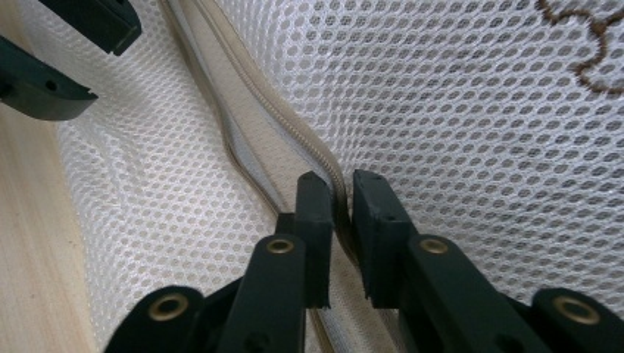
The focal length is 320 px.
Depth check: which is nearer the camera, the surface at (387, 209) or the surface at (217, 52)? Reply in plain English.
Looking at the surface at (387, 209) and the surface at (217, 52), what sits nearer the lens is the surface at (387, 209).

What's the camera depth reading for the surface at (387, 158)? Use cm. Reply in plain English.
The z-distance from the camera to the surface at (387, 158) is 11.0 cm.

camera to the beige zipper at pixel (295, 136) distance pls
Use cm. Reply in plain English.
The depth of the beige zipper at pixel (295, 136) is 11.8 cm.

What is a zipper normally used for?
It is used to open and close things such as bags or clothing.

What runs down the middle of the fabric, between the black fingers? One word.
Zipper

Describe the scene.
A white mesh fabric item with an open beige zipper lies on a light wood-look surface. Black gripper fingers reach in from the bottom, with one edge of the zipper between them. Another pair of black tips is visible at the upper left, and some brown stitching shows at the upper right.

